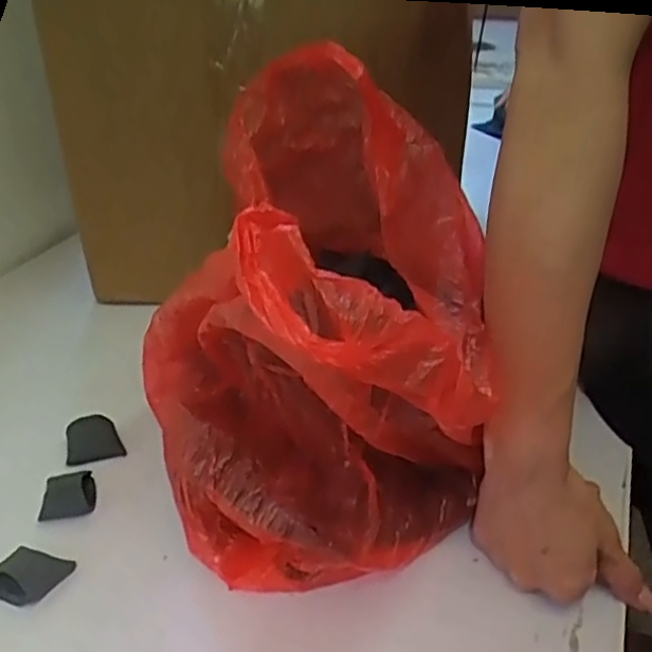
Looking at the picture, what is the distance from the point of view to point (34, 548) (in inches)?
18.35

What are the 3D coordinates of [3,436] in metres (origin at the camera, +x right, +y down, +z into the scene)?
(-0.265, 0.091, 0.566)

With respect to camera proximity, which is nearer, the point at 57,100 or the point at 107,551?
the point at 107,551

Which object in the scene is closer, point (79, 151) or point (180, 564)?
point (180, 564)

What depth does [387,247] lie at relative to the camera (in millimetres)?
490

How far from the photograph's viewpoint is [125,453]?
53.9 cm

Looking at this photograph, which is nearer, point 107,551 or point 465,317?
point 465,317

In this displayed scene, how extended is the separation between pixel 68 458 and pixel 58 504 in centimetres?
5.2

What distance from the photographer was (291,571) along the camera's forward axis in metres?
0.44

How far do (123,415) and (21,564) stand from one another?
148mm

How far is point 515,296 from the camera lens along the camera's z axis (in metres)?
0.40

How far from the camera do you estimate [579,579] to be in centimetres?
41.8

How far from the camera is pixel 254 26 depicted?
57.6cm

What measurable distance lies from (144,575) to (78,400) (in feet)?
0.65

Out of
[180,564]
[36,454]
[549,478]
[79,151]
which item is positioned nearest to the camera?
[549,478]

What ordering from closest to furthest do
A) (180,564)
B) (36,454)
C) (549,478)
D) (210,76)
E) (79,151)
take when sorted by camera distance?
(549,478) → (180,564) → (36,454) → (210,76) → (79,151)

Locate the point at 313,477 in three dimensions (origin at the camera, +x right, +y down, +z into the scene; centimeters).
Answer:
(-0.8, 10.0, 45.3)

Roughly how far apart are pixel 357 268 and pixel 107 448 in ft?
0.82

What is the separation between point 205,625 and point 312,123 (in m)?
0.37

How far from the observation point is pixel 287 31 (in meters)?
0.74

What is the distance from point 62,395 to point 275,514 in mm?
289

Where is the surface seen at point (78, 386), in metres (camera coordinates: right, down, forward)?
(-0.220, 0.054, 0.613)

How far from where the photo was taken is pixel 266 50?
0.58 metres
